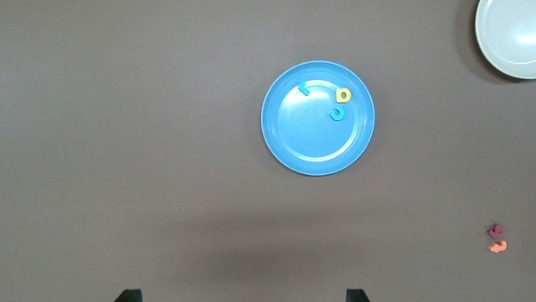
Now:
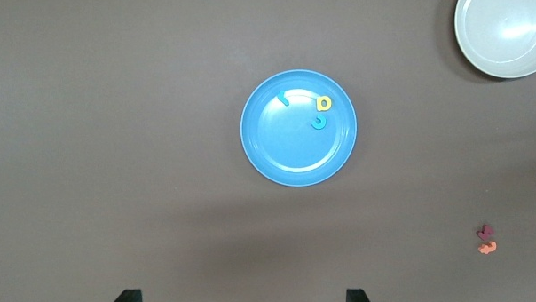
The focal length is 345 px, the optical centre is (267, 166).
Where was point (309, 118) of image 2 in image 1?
[328, 109]
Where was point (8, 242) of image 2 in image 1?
[25, 217]
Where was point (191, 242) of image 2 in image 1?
[205, 226]
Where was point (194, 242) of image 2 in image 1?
[209, 226]
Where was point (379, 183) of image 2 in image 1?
[393, 177]
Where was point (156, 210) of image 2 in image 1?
[173, 193]
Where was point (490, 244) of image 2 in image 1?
[500, 243]
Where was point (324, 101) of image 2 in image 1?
[343, 93]
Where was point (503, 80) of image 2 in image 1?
[520, 81]
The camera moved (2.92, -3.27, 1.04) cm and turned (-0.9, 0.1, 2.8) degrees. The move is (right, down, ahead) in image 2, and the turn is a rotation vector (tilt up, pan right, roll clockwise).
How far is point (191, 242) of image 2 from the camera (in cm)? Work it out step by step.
Same point in image 1: (205, 226)
Lens distortion: small
With the camera's turn undone = (205, 226) rotated by (0.9, -0.1, -2.8) degrees = (207, 223)
Parallax in y = 223 - 242 = -19 px
Pixels from centre = 223 - 166 = 57 px
Depth = (focal length · move down - pixels from centre · move ahead) / parallax = (345 · (-3.27) - 57 · 1.04) / (-19) = (-1128.15 - 59.28) / (-19) = -1187.43 / (-19) = 62.5 cm
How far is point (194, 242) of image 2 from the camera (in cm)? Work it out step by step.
Same point in image 1: (209, 226)
Lens distortion: small
With the camera's turn undone = (209, 226) rotated by (0.9, -0.1, -2.8) degrees = (211, 223)
Parallax in y = 223 - 242 = -19 px
Pixels from centre = 223 - 166 = 57 px
Depth = (focal length · move down - pixels from centre · move ahead) / parallax = (345 · (-3.27) - 57 · 1.04) / (-19) = (-1128.15 - 59.28) / (-19) = -1187.43 / (-19) = 62.5 cm
